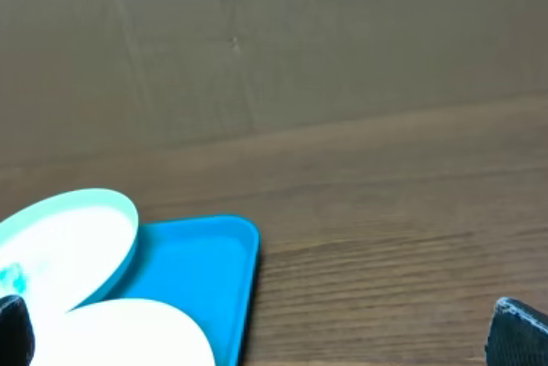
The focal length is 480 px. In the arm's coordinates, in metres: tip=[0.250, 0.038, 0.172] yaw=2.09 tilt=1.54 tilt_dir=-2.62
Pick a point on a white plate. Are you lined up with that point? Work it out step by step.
White plate: pixel (130, 354)
Going straight down, the gripper lands: below the image
Offset right in the image ~ -0.137 m
Offset up in the image ~ 0.168 m
Image right, in the arm's axes = (cos(yaw), sin(yaw)) = (cos(2.09), sin(2.09)) = (-0.496, 0.868)
Image up, in the arm's axes = (-sin(yaw), cos(yaw)) = (-0.868, -0.496)
Move = offset right * image right + offset up * image up = -0.137 * (-0.496, 0.868) + 0.168 * (-0.868, -0.496) = (-0.078, -0.202) m
Goal = tip + move = (0.250, 0.038) + (-0.078, -0.202) = (0.172, -0.164) m
Length of the move = sqrt((-0.078)**2 + (-0.202)**2) = 0.217 m
Lined up (within 0.02 m)? 0.217 >= 0.02, so no
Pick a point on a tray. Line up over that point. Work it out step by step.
Tray: pixel (226, 252)
Going straight down, the gripper lands: below the image
Offset right in the image ~ -0.073 m
Offset up in the image ~ 0.270 m
Image right, in the arm's axes = (cos(yaw), sin(yaw)) = (cos(2.09), sin(2.09)) = (-0.496, 0.868)
Image up, in the arm's axes = (-sin(yaw), cos(yaw)) = (-0.868, -0.496)
Move = offset right * image right + offset up * image up = -0.073 * (-0.496, 0.868) + 0.270 * (-0.868, -0.496) = (-0.198, -0.197) m
Goal = tip + move = (0.250, 0.038) + (-0.198, -0.197) = (0.052, -0.159) m
Length of the move = sqrt((-0.198)**2 + (-0.197)**2) = 0.279 m
Lined up before moving (within 0.02 m)? 0.279 >= 0.02, so no
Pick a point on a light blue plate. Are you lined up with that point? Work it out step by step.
Light blue plate: pixel (43, 252)
Going straight down, the gripper lands: below the image
Offset right in the image ~ -0.262 m
Offset up in the image ~ 0.307 m
Image right, in the arm's axes = (cos(yaw), sin(yaw)) = (cos(2.09), sin(2.09)) = (-0.496, 0.868)
Image up, in the arm's axes = (-sin(yaw), cos(yaw)) = (-0.868, -0.496)
Move = offset right * image right + offset up * image up = -0.262 * (-0.496, 0.868) + 0.307 * (-0.868, -0.496) = (-0.137, -0.380) m
Goal = tip + move = (0.250, 0.038) + (-0.137, -0.380) = (0.113, -0.342) m
Length of the move = sqrt((-0.137)**2 + (-0.380)**2) = 0.404 m
Lined up (within 0.02 m)? 0.404 >= 0.02, so no
